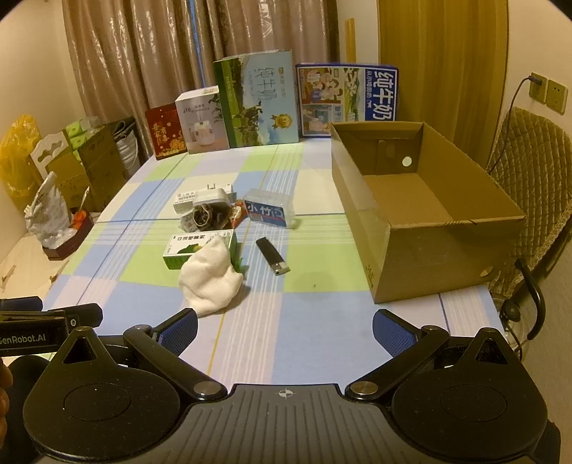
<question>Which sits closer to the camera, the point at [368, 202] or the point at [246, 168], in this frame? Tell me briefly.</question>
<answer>The point at [368, 202] is nearer.</answer>
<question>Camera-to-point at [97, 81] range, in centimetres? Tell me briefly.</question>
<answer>About 129.4 centimeters from the camera.</answer>
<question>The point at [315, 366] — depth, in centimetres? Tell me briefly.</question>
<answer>That's 28.4 centimeters.</answer>
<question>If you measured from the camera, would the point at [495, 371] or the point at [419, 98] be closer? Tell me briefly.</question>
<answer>The point at [495, 371].</answer>
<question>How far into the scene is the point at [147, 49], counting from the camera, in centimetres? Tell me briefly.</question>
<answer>Looks like 115.6 centimeters.</answer>
